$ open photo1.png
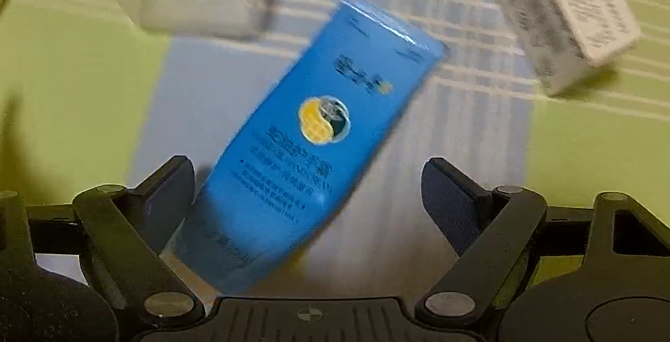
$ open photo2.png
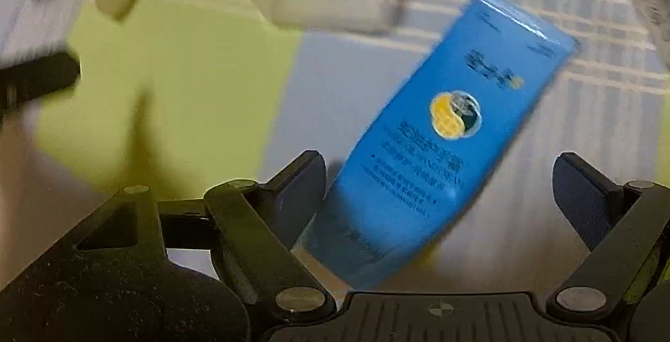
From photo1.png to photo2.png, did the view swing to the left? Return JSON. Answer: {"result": "yes"}
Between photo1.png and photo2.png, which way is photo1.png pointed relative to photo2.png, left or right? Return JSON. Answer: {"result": "right"}
